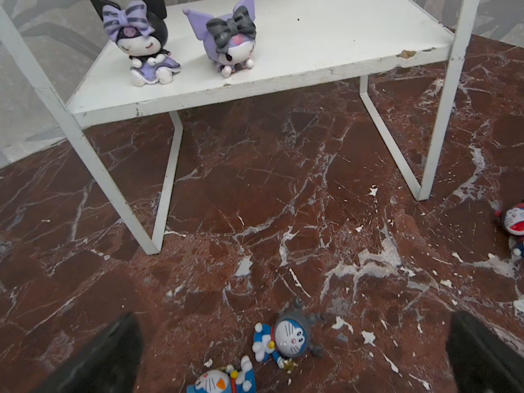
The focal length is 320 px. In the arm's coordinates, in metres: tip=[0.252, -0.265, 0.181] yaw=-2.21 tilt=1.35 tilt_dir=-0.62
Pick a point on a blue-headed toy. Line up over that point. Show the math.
Blue-headed toy: pixel (218, 391)
Spot straight below the gripper: below the image
Gap right in the image ~ -0.063 m
Gap up in the image ~ 0.028 m
Image right, in the arm's axes = (cos(yaw), sin(yaw)) = (cos(-2.21), sin(-2.21)) = (-0.597, -0.803)
Image up, in the arm's axes = (-sin(yaw), cos(yaw)) = (0.803, -0.597)
Move = gap right * image right + gap up * image up = -0.063 * (-0.597, -0.803) + 0.028 * (0.803, -0.597) = (0.060, 0.034) m
Target = tip + move = (0.252, -0.265) + (0.060, 0.034) = (0.312, -0.231) m
Length of the move = sqrt(0.060**2 + 0.034**2) = 0.069 m
Already lined up (within 0.02 m)? 0.069 >= 0.02, so no
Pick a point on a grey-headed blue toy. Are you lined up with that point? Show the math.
Grey-headed blue toy: pixel (291, 340)
Spot straight below the gripper: below the image
Gap right in the image ~ -0.013 m
Gap up in the image ~ 0.055 m
Image right, in the arm's axes = (cos(yaw), sin(yaw)) = (cos(-2.21), sin(-2.21)) = (-0.597, -0.803)
Image up, in the arm's axes = (-sin(yaw), cos(yaw)) = (0.803, -0.597)
Move = gap right * image right + gap up * image up = -0.013 * (-0.597, -0.803) + 0.055 * (0.803, -0.597) = (0.052, -0.022) m
Target = tip + move = (0.252, -0.265) + (0.052, -0.022) = (0.304, -0.287) m
Length of the move = sqrt(0.052**2 + (-0.022)**2) = 0.056 m
Lined up (within 0.02 m)? 0.056 >= 0.02, so no
